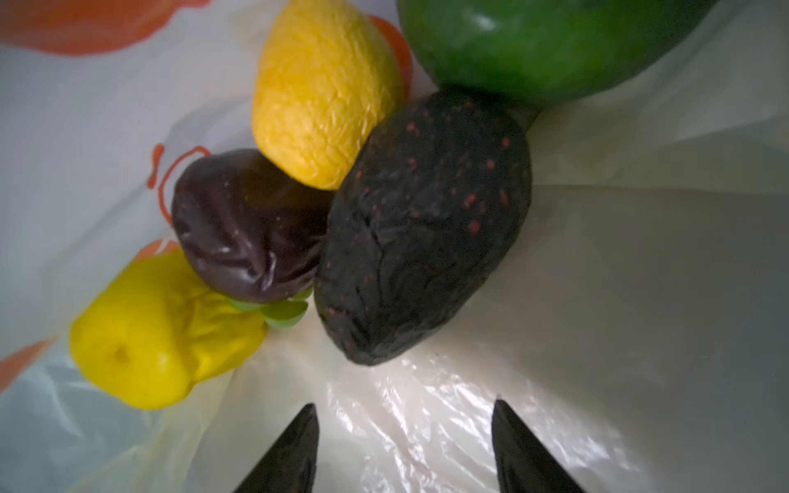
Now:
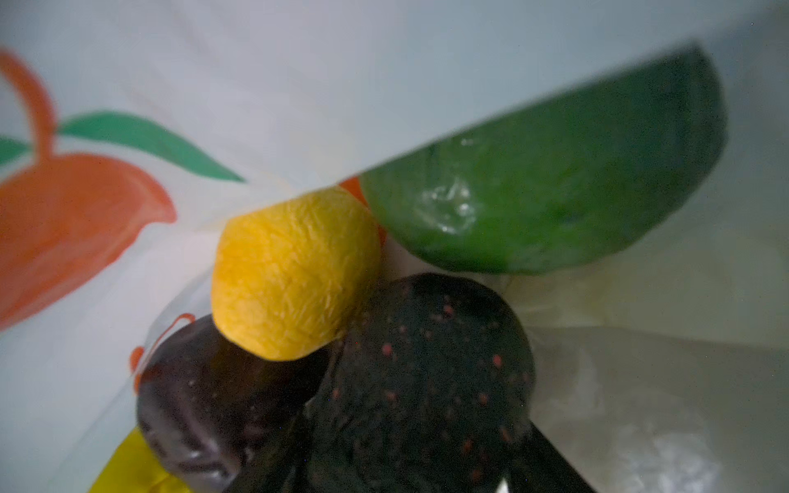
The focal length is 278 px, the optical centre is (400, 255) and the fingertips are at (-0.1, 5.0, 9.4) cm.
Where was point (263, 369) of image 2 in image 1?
[288, 190]
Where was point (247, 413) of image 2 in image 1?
[274, 221]
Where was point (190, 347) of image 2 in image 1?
[221, 162]
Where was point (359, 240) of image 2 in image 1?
[392, 77]
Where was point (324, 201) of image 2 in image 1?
[365, 26]
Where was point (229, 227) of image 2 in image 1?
[278, 29]
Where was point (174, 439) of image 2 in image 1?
[208, 233]
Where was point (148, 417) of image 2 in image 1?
[184, 213]
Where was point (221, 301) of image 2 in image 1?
[269, 108]
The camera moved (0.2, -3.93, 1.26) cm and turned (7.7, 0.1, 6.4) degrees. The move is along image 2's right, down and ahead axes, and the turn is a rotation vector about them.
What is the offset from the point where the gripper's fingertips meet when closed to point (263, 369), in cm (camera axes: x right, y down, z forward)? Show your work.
Same point in image 1: (288, 190)
Lens distortion: small, but non-square pixels can throw off triangulation
Depth by eye ≈ 9.2 cm
Right of the camera ≈ -4.6 cm
Down from the camera ≈ 3.5 cm
Offset = (right, down, depth) − fingertips = (-4.6, 3.5, 9.2) − (-0.1, 5.0, 9.4) = (-4.5, -1.5, -0.2) cm
Between the fingers? maybe
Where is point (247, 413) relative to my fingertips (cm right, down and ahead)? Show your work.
Same point in image 1: (274, 221)
Lens distortion: small, but non-square pixels can throw off triangulation
Depth by eye ≈ 8.6 cm
Right of the camera ≈ -4.8 cm
Down from the camera ≈ 4.6 cm
Offset = (right, down, depth) − fingertips = (-4.8, 4.6, 8.6) − (-0.1, 5.0, 9.4) = (-4.7, -0.4, -0.8) cm
Between the fingers? maybe
